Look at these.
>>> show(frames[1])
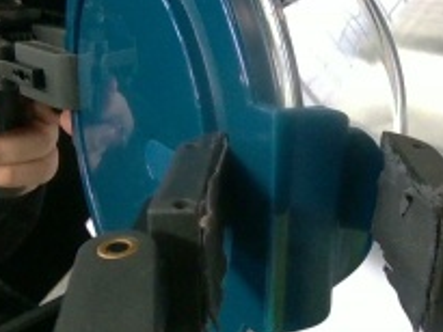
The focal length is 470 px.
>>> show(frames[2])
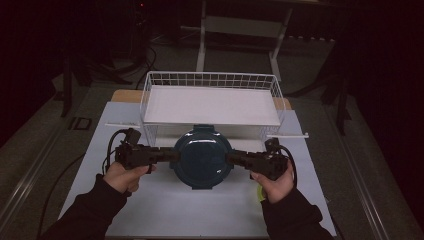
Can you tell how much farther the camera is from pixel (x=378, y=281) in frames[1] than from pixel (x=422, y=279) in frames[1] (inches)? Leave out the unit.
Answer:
8.9
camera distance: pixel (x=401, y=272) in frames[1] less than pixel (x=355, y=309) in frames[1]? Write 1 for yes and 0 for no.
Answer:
1
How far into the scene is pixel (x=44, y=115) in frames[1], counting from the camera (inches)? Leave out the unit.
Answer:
11.2
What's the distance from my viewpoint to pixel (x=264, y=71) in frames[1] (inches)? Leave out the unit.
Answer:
3.8
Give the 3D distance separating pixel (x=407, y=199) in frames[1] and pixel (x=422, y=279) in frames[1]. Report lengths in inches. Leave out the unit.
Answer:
0.6
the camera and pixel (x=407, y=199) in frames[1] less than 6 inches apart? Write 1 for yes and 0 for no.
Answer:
1
